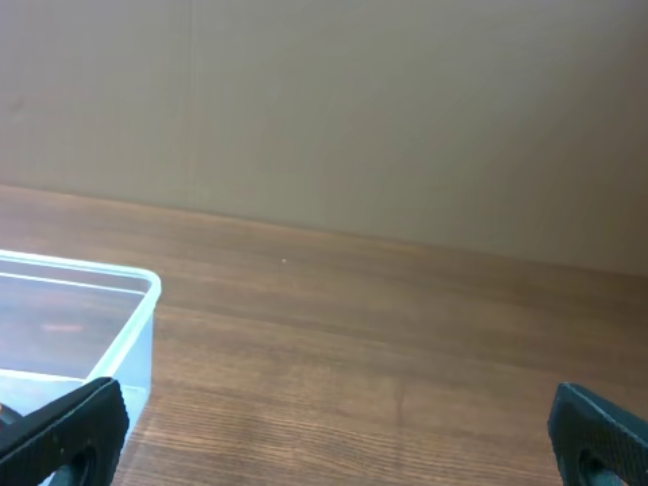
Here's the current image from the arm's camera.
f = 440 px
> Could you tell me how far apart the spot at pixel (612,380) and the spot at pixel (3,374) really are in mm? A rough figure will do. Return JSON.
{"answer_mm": 525}
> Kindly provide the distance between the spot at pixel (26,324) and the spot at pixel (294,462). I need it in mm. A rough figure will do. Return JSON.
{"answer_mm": 212}
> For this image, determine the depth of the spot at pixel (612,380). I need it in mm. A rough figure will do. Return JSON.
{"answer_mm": 412}
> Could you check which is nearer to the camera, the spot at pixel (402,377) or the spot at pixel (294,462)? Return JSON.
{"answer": "spot at pixel (294,462)"}
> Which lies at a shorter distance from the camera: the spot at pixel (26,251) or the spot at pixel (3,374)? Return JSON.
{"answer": "spot at pixel (3,374)"}
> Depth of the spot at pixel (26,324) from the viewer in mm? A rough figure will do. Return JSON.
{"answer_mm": 315}
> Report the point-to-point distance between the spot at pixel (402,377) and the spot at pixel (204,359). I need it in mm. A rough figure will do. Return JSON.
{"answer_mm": 171}
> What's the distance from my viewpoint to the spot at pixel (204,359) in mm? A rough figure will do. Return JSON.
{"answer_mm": 371}
